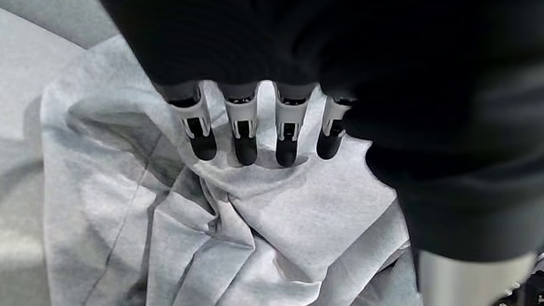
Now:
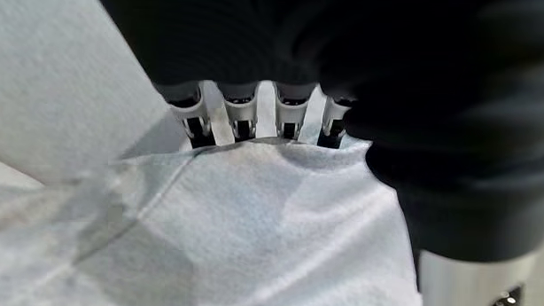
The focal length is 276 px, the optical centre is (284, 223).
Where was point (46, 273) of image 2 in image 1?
hidden
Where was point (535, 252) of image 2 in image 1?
on the gripper
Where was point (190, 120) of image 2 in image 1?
on the gripper
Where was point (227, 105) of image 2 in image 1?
on the gripper
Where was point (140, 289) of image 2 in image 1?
hidden
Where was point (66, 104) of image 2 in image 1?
out of view
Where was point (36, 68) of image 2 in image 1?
out of view
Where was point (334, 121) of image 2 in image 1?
on the gripper
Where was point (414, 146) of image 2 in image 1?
on the gripper
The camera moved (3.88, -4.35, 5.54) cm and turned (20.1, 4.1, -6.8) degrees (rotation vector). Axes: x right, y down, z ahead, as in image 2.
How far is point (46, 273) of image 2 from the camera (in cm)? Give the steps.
In image 1: hidden, so can't triangulate
Depth ≈ 13.4 cm
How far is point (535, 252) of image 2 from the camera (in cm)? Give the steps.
In image 1: it moves with the camera, so can't triangulate
Depth ≈ 6.3 cm
